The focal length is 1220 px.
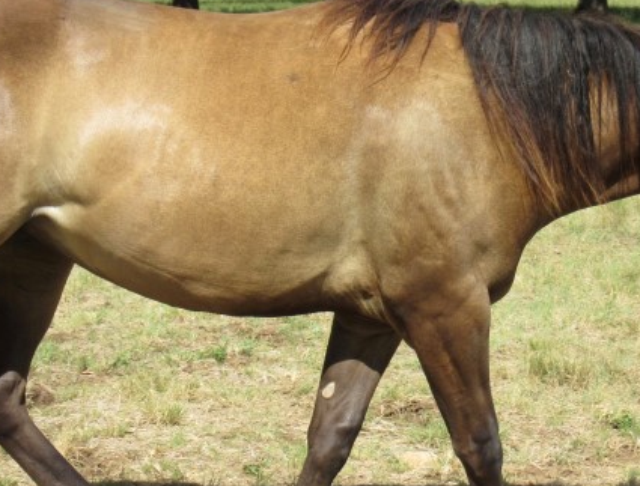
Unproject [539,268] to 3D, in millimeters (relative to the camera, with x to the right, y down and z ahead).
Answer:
(1585, 184, 8710)

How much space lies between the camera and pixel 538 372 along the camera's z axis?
6629mm

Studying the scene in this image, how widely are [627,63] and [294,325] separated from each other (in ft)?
12.5

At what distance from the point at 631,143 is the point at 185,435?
2.78 meters

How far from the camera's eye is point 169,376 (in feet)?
21.8

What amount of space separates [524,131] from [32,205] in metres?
1.61

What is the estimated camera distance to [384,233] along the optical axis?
12.9 ft

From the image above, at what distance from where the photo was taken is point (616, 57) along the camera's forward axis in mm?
4145

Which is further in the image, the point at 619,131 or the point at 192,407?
the point at 192,407

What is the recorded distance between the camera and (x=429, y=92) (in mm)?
3960

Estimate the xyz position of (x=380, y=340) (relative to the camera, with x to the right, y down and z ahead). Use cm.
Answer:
(22, 35, 434)

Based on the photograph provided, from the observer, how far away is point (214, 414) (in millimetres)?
6209

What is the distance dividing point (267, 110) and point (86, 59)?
1.99ft

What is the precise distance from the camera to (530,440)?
5.86 meters

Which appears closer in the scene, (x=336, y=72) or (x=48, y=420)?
(x=336, y=72)

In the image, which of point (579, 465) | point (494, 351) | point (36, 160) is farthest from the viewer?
point (494, 351)

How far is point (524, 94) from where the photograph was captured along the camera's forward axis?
400 centimetres

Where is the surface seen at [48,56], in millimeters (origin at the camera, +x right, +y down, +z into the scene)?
(-870, -600, 3967)

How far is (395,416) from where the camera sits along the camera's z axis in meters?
6.19

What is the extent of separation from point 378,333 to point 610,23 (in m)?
1.37

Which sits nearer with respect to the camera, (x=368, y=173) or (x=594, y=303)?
(x=368, y=173)

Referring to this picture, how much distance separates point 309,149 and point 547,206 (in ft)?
2.75

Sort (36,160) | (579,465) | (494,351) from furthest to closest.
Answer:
(494,351)
(579,465)
(36,160)
